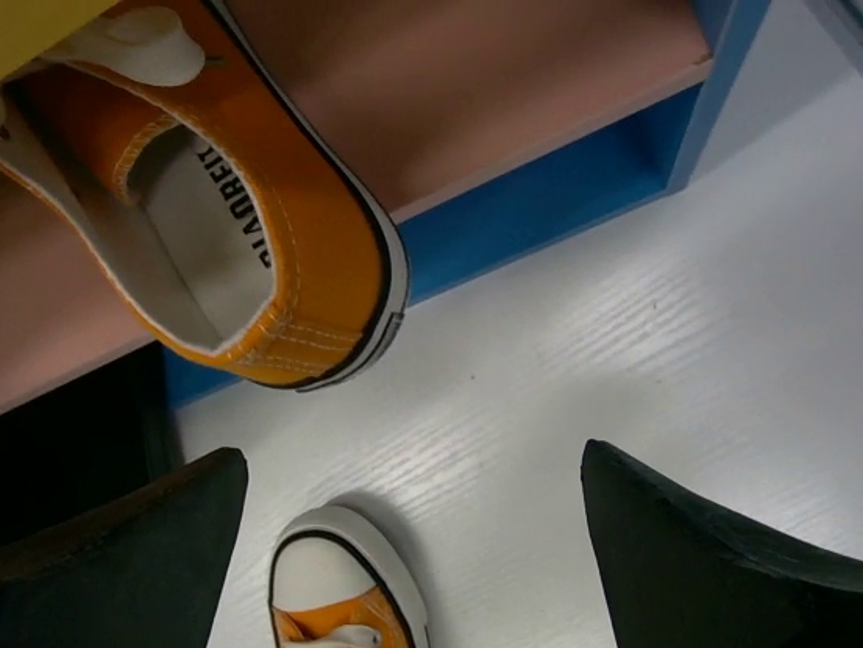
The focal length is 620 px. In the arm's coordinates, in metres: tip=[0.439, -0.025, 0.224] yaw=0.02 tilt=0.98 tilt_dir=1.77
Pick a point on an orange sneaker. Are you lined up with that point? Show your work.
Orange sneaker: at (348, 615)
Going straight down, the gripper lands at: (519, 440)
Offset right in the image ≈ -0.082 m
Offset up in the image ≈ -0.085 m
Image right, in the arm's axes = (cos(yaw), sin(yaw)) = (cos(0.02), sin(0.02)) = (1.000, 0.020)
Image up, in the arm's axes = (-sin(yaw), cos(yaw)) = (-0.020, 1.000)
Move = offset right * image right + offset up * image up = -0.082 * (1.000, 0.020) + (-0.085) * (-0.020, 1.000) = (-0.080, -0.087) m
Target = tip + move = (0.439, -0.025) + (-0.080, -0.087) = (0.359, -0.112) m
Distance to move = sqrt((-0.080)^2 + (-0.087)^2) = 0.118 m
Lined up (within 0.02 m)? 0.118 >= 0.02, so no
